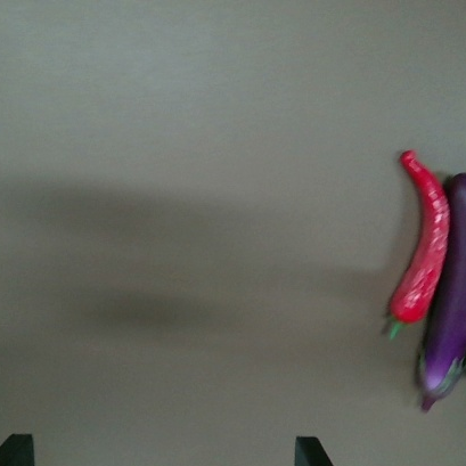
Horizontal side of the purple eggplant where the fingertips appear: left
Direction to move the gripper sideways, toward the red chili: right.
